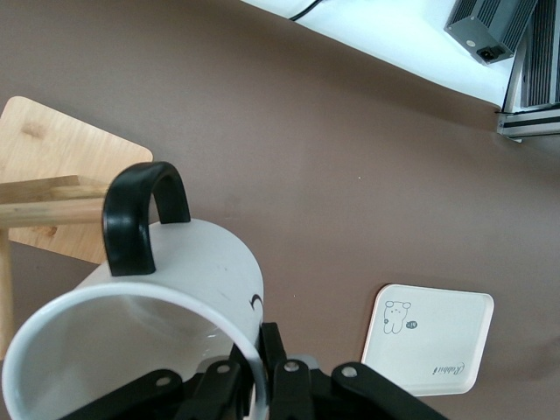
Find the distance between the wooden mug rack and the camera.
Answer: approximately 0.401 m
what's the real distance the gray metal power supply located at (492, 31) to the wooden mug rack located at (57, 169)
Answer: approximately 0.687 m
